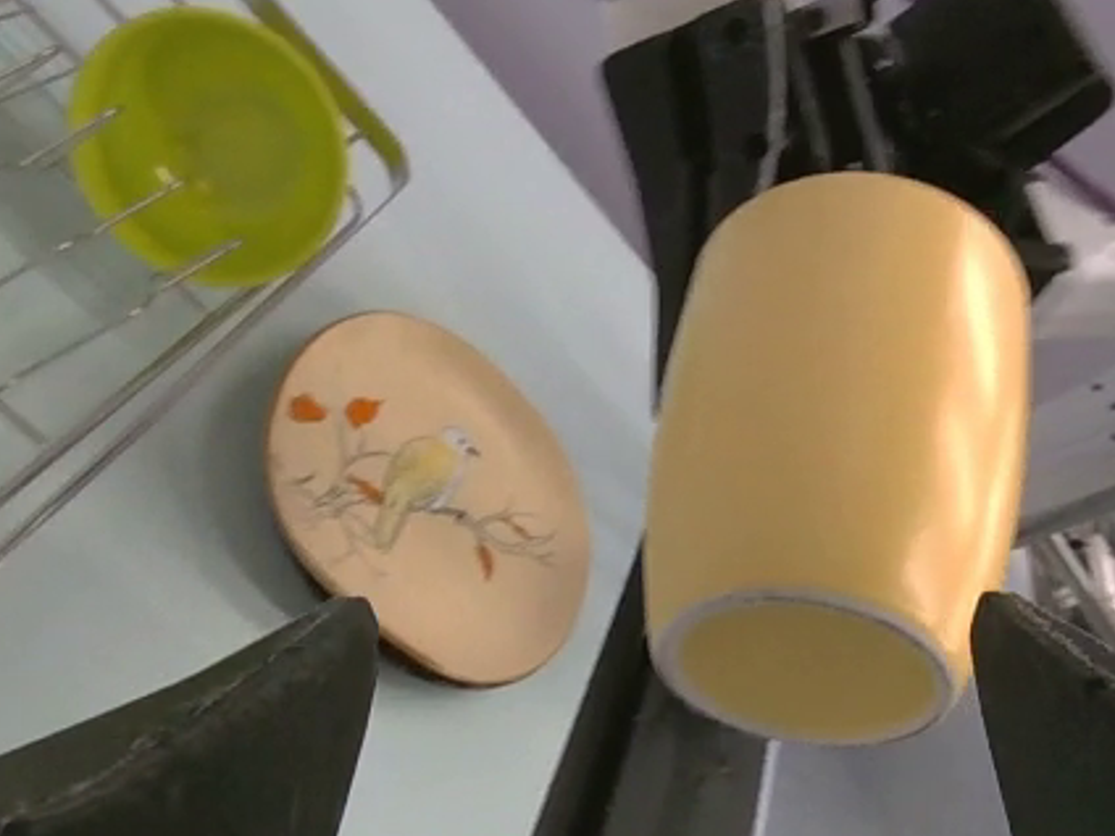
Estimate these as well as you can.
Q1. I'd like to know the width of the lime-green bowl.
A1. Just about 0.112 meters.

